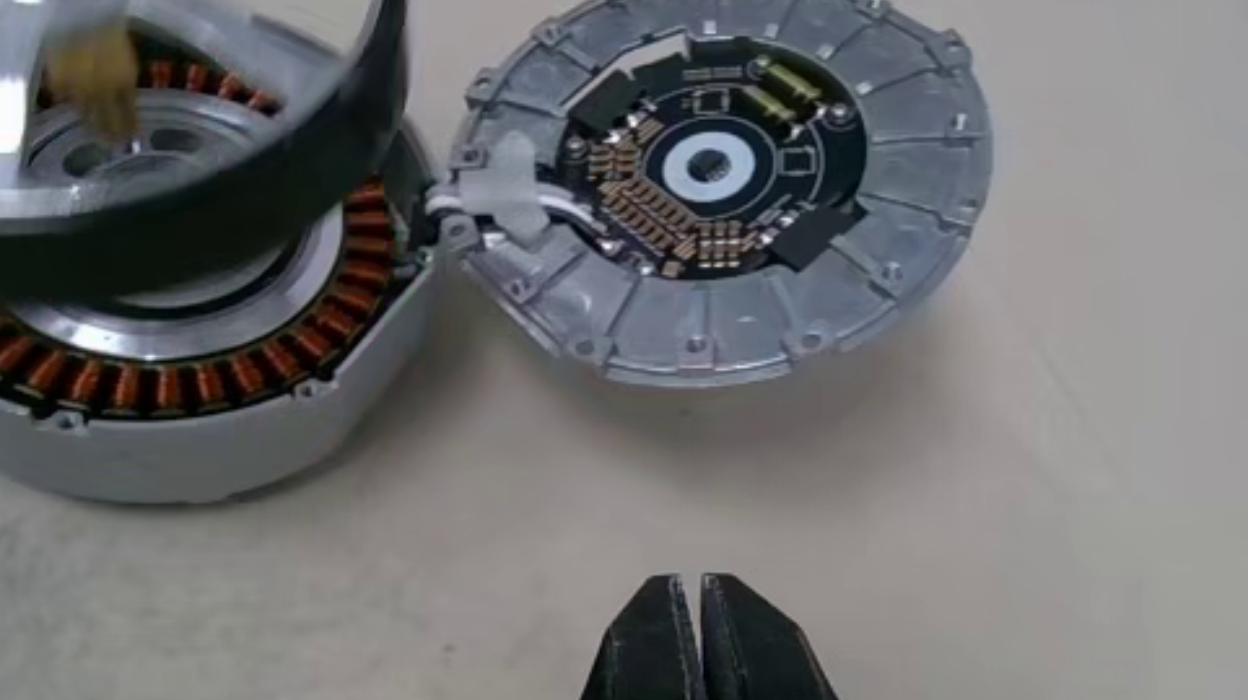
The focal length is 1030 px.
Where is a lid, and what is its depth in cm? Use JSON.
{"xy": [722, 169], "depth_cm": 16.9}
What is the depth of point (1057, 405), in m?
0.199
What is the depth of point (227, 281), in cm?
15.6
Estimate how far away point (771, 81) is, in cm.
17.4
